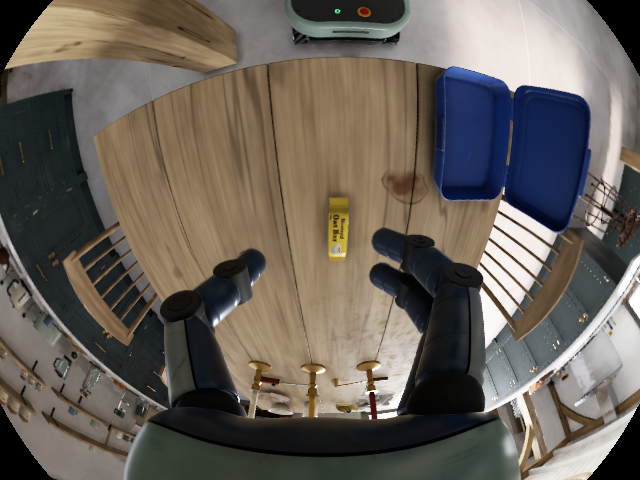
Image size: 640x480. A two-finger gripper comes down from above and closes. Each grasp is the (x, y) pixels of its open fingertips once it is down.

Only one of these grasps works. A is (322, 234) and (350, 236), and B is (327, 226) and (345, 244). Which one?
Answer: A

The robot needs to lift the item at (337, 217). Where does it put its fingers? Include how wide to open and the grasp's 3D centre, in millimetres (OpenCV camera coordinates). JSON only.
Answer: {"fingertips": [[322, 230], [352, 230]], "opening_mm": 54, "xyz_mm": [30, -17, 375]}

